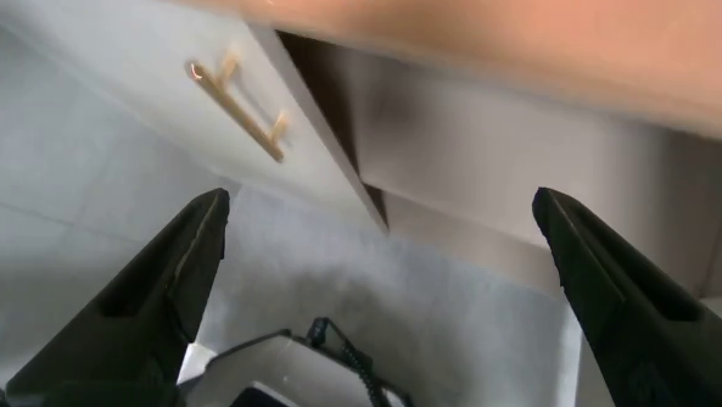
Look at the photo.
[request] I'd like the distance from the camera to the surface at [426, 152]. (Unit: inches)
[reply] 21.2 inches.
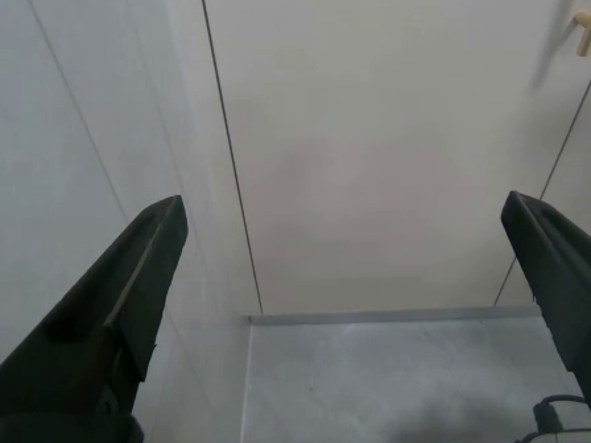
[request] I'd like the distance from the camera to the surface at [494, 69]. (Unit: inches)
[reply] 17.6 inches.
